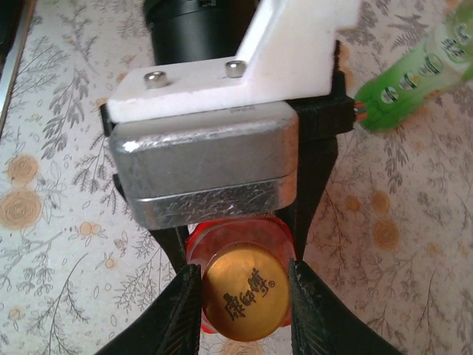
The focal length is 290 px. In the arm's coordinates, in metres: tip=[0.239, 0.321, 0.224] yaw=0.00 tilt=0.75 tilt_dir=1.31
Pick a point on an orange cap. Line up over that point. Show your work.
Orange cap: at (247, 295)
Spot straight below the gripper: (243, 276)
Gap right in the picture ≈ -0.001 m
Gap up in the picture ≈ -0.005 m
Picture right, in the arm's axes = (cos(yaw), sin(yaw)) = (cos(0.00), sin(0.00)) = (1.000, 0.000)
Picture up, in the arm's axes = (-sin(yaw), cos(yaw)) = (0.000, 1.000)
Move = gap right × picture right + gap up × picture up = -0.001 × (1.000, 0.000) + (-0.005) × (0.000, 1.000) = (-0.001, -0.005) m
Goal = tip + move = (0.239, 0.321) + (-0.001, -0.005) = (0.238, 0.316) m
Distance to move = √((-0.001)² + (-0.005)²) = 0.005 m
Lined up already (within 0.02 m)? 0.005 < 0.02, so yes
